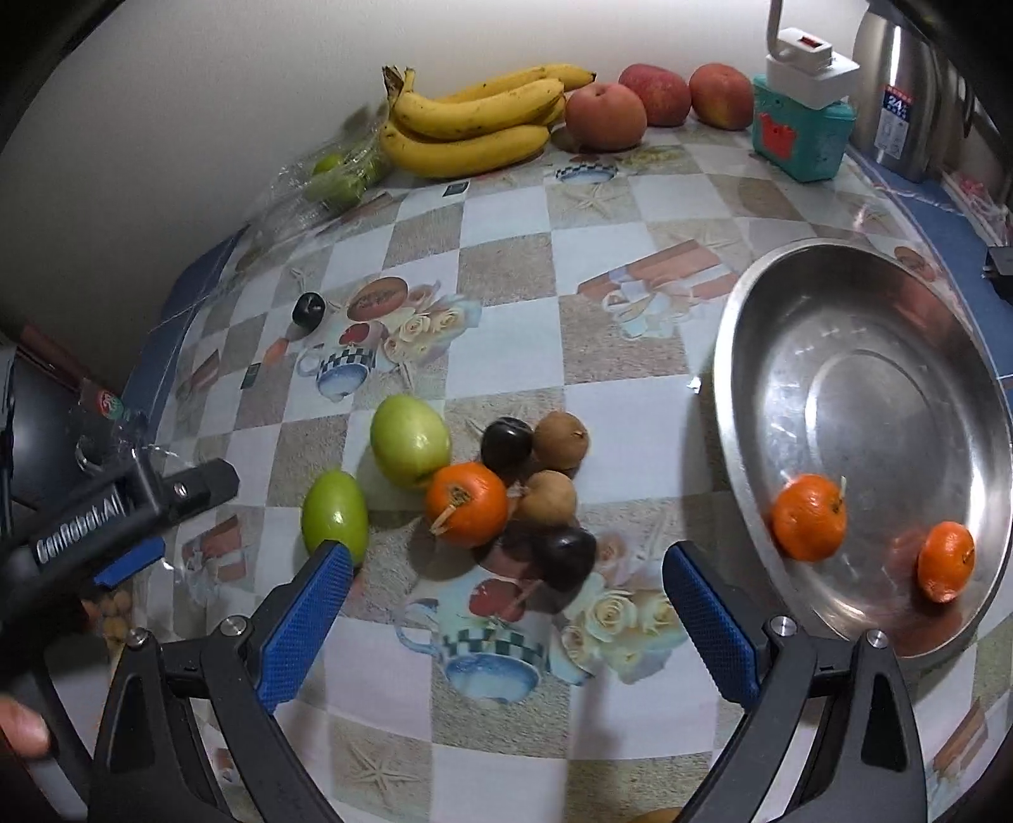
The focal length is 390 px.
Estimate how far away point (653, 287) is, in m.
0.21
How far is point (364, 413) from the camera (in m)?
0.23
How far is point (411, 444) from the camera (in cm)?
17.3
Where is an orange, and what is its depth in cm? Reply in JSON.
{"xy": [810, 513], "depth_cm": 11.6}
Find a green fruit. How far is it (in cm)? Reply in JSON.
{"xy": [409, 438], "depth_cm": 17.4}
